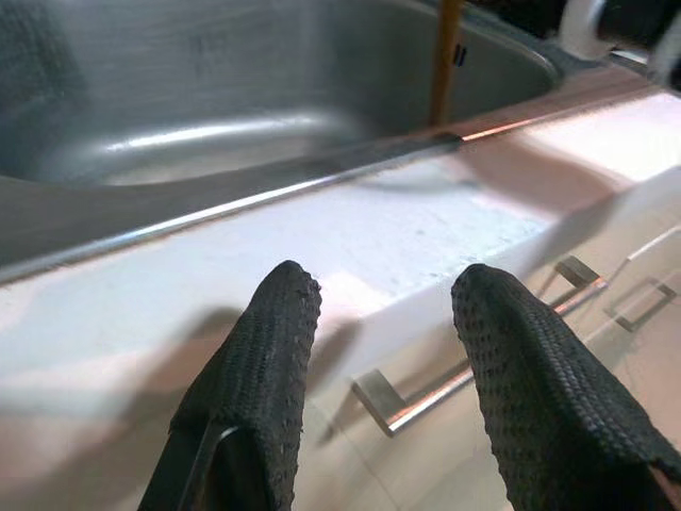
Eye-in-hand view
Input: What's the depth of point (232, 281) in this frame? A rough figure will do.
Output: 14 cm
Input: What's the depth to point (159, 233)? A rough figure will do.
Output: 15 cm
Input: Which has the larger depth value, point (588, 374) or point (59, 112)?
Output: point (59, 112)
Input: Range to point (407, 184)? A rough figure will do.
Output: 19 cm
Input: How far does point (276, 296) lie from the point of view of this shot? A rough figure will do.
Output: 9 cm
